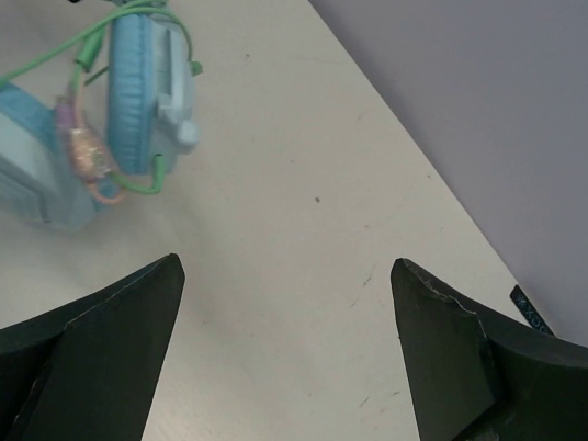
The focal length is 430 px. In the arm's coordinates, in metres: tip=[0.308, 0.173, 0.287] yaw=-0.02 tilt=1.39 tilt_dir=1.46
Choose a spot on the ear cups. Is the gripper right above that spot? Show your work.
Ear cups: pixel (134, 67)
Where the gripper would land: (147, 370)
Offset right in the image ~ -0.065 m
Offset up in the image ~ 0.146 m
Image right, in the arm's axes = (cos(yaw), sin(yaw)) = (cos(-0.02), sin(-0.02)) = (1.000, -0.020)
Image up, in the arm's axes = (-sin(yaw), cos(yaw)) = (0.020, 1.000)
Move = offset right * image right + offset up * image up = -0.065 * (1.000, -0.020) + 0.146 * (0.020, 1.000) = (-0.062, 0.147) m
Goal = tip + move = (0.308, 0.173) + (-0.062, 0.147) = (0.246, 0.320) m
Distance to move = sqrt((-0.062)**2 + 0.147**2) = 0.160 m
Lined up (within 0.02 m)? 0.160 >= 0.02, so no
